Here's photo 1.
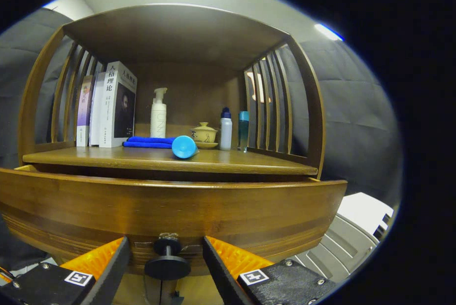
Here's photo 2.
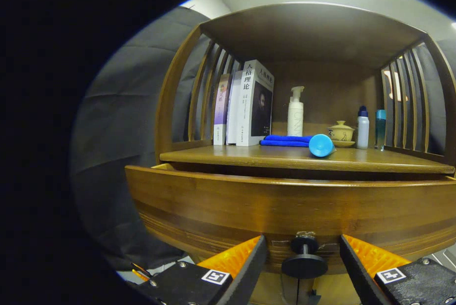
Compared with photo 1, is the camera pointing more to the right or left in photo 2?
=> left
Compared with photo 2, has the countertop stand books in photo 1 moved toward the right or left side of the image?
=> left
